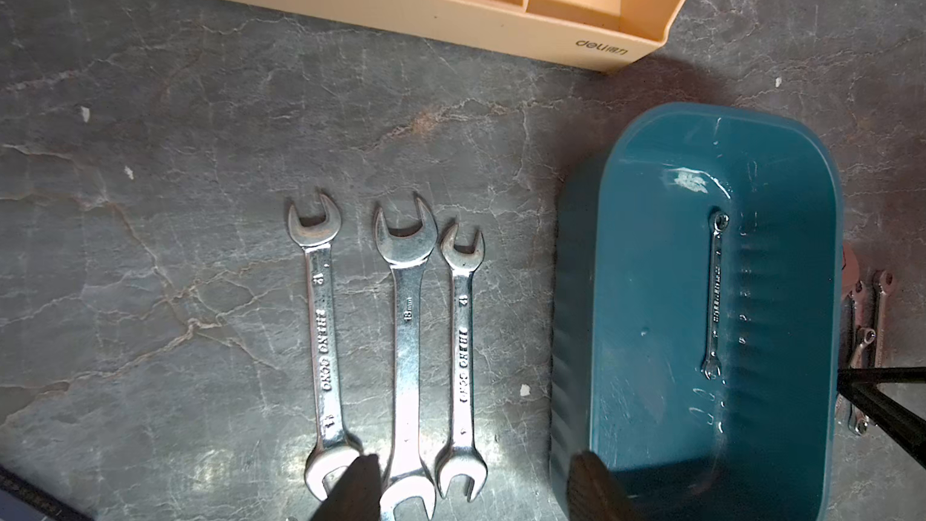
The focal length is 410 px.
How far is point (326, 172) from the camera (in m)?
0.22
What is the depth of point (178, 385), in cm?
19.9
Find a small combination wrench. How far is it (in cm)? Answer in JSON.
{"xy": [335, 450], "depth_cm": 21.6}
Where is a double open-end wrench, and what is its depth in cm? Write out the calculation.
Pixel: (461, 463)
Edge pixels: (461, 252), (461, 475)
Span in pixels = 475 - 252 = 223 px
True span: about 12.1 cm
Depth = focal length * true span / span in pixels = 410 * 12.1 / 223 = 22.2 cm
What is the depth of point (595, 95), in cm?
26.2
